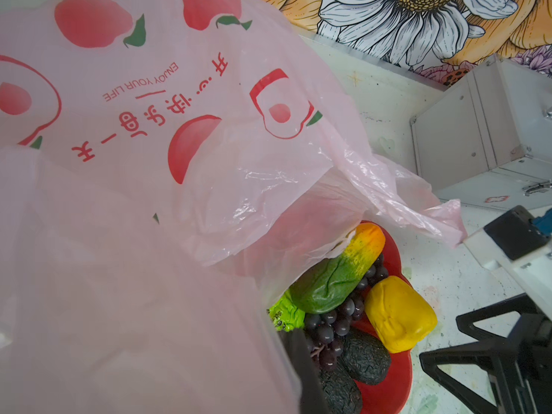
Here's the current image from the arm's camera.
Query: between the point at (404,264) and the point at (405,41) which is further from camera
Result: The point at (405,41)
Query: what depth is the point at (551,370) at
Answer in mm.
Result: 155 mm
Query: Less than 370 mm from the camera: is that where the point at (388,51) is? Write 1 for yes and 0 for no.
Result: 0
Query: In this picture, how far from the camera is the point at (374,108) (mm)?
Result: 470 mm
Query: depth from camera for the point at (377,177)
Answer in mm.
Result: 197 mm
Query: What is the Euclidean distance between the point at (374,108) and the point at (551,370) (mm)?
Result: 419 mm
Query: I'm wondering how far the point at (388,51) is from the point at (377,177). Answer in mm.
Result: 460 mm
